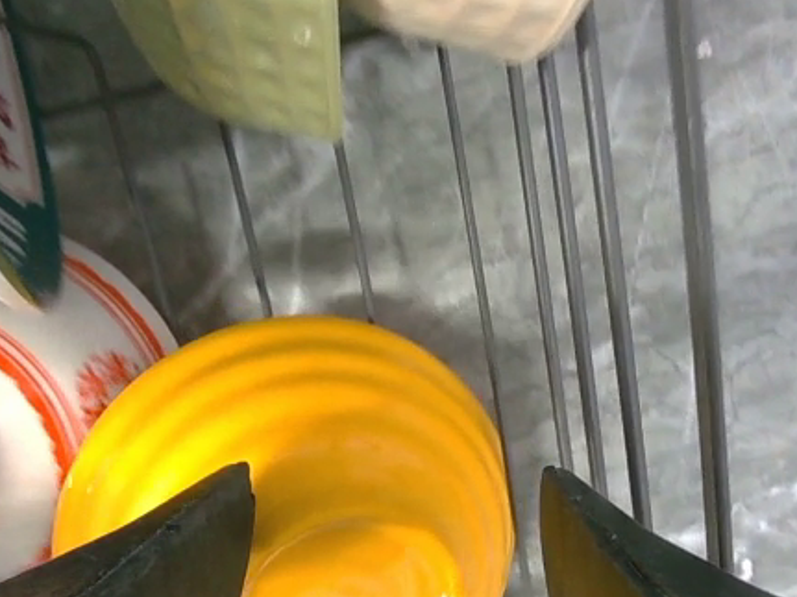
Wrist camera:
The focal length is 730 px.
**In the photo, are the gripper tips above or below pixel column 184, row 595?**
above

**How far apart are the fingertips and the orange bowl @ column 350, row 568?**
0.8 inches

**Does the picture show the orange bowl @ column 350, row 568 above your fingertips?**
no

